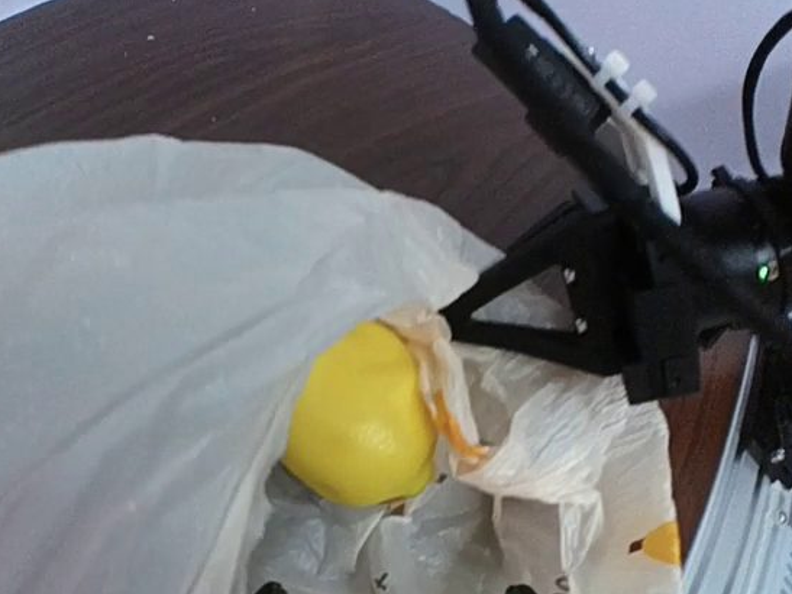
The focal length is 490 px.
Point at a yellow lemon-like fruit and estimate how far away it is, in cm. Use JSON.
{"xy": [361, 429], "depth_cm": 16.2}
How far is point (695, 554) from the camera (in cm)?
23.6
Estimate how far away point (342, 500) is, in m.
0.17
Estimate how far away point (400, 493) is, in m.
0.17
